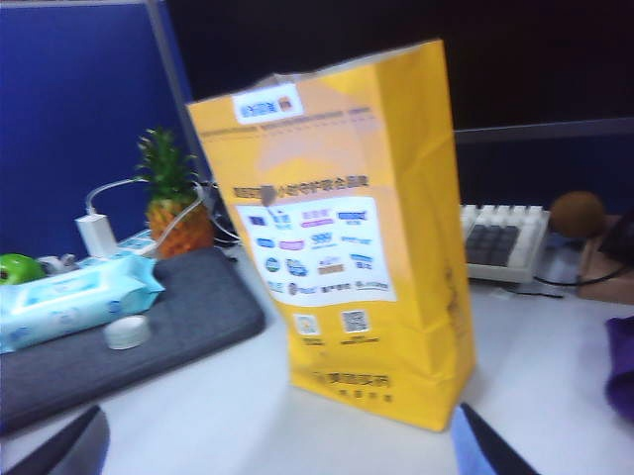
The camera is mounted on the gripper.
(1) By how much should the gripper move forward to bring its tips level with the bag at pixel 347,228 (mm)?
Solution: 205 mm
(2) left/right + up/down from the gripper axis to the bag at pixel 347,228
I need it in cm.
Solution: Right 2 cm, down 8 cm
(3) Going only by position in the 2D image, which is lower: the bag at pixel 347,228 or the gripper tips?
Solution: The gripper tips
